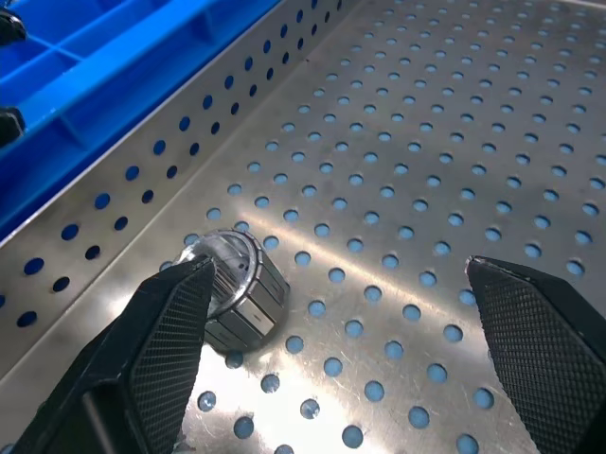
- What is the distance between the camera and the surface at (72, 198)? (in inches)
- 5.2 inches
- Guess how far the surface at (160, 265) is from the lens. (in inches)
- 6.4 inches
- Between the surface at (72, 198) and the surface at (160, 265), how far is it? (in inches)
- 1.8 inches
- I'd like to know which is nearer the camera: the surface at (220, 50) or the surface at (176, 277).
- the surface at (176, 277)
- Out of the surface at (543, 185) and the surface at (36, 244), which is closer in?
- the surface at (36, 244)
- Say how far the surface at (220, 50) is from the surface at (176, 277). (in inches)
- 5.4 inches
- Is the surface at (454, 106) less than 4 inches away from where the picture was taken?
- no
